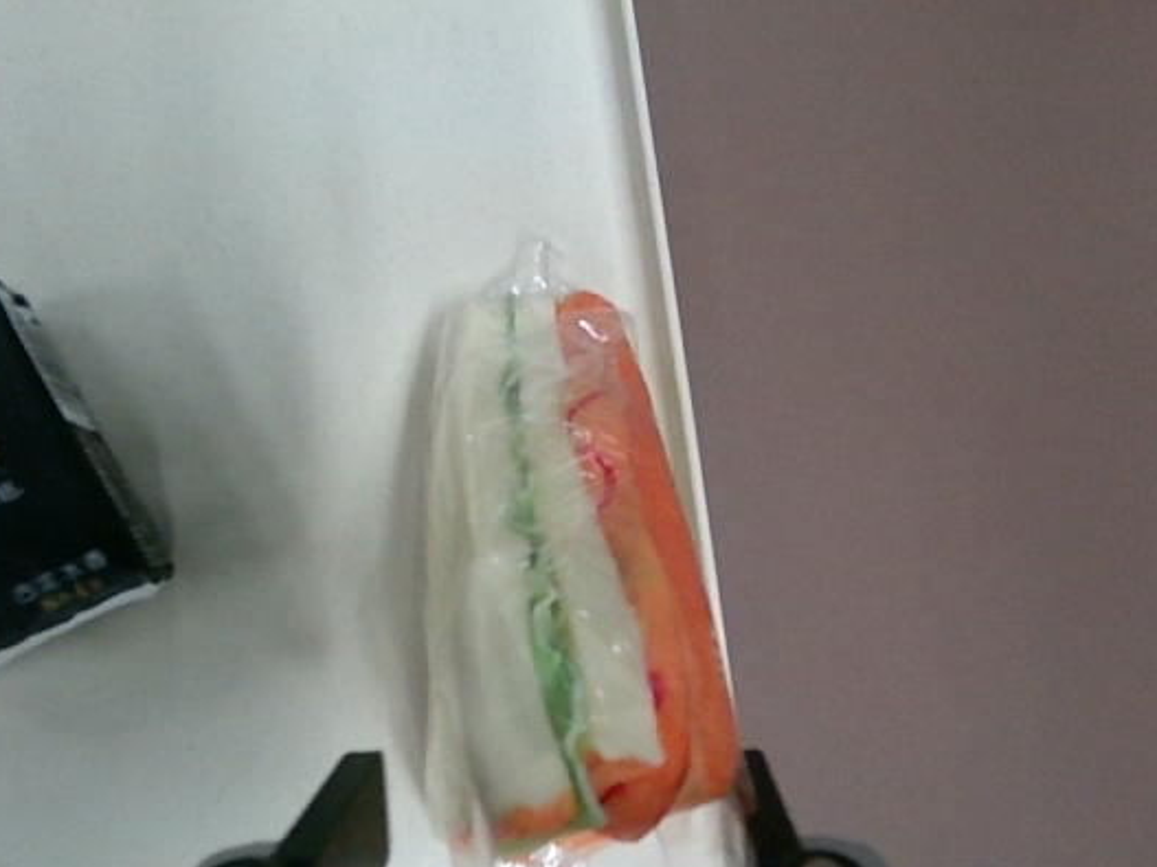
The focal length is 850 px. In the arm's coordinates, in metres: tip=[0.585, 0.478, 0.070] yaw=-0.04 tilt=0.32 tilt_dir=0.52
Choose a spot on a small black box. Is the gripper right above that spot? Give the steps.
Small black box: pixel (1, 490)
Where the gripper would land: (560, 778)
Offset right in the image ≈ -0.107 m
Offset up in the image ≈ 0.056 m
Image right, in the arm's axes = (cos(yaw), sin(yaw)) = (cos(-0.04), sin(-0.04)) = (0.999, -0.040)
Image up, in the arm's axes = (-sin(yaw), cos(yaw)) = (0.040, 0.999)
Move = offset right × image right + offset up × image up = -0.107 × (0.999, -0.040) + 0.056 × (0.040, 0.999) = (-0.105, 0.060) m
Goal = tip + move = (0.585, 0.478) + (-0.105, 0.060) = (0.480, 0.538) m
Length of the move = √((-0.105)² + 0.060²) = 0.121 m
Lined up (within 0.02 m)? 0.121 ≥ 0.02, so no
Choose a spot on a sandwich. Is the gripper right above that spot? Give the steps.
Sandwich: pixel (563, 622)
Where the gripper would land: (560, 778)
Offset right in the image ≈ -0.002 m
Offset up in the image ≈ 0.030 m
Image right, in the arm's axes = (cos(yaw), sin(yaw)) = (cos(-0.04), sin(-0.04)) = (0.999, -0.040)
Image up, in the arm's axes = (-sin(yaw), cos(yaw)) = (0.040, 0.999)
Move = offset right × image right + offset up × image up = -0.002 × (0.999, -0.040) + 0.030 × (0.040, 0.999) = (-0.001, 0.030) m
Goal = tip + move = (0.585, 0.478) + (-0.001, 0.030) = (0.584, 0.508) m
Length of the move = √((-0.001)² + 0.030²) = 0.030 m
Lined up (within 0.02 m)? 0.030 ≥ 0.02, so no
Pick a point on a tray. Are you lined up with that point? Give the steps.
Tray: pixel (233, 205)
Where the gripper would land: (560, 778)
Offset right in the image ≈ -0.068 m
Offset up in the image ≈ 0.130 m
Image right, in the arm's axes = (cos(yaw), sin(yaw)) = (cos(-0.04), sin(-0.04)) = (0.999, -0.040)
Image up, in the arm's axes = (-sin(yaw), cos(yaw)) = (0.040, 0.999)
Move = offset right × image right + offset up × image up = -0.068 × (0.999, -0.040) + 0.130 × (0.040, 0.999) = (-0.063, 0.133) m
Goal = tip + move = (0.585, 0.478) + (-0.063, 0.133) = (0.522, 0.611) m
Length of the move = √((-0.063)² + 0.133²) = 0.147 m
Lined up (within 0.02 m)? 0.147 ≥ 0.02, so no
